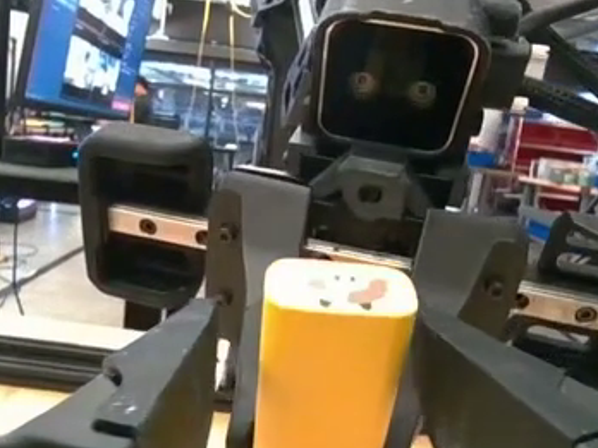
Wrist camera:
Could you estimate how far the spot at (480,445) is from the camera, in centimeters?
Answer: It's roughly 7.9 cm from the lens.
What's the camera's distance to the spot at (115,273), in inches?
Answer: 7.8 in, roughly.
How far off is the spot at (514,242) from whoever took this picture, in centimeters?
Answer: 15.3 cm, roughly.
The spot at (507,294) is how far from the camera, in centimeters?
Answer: Roughly 15.7 cm.
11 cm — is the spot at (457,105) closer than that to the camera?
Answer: no
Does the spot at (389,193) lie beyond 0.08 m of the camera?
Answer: yes
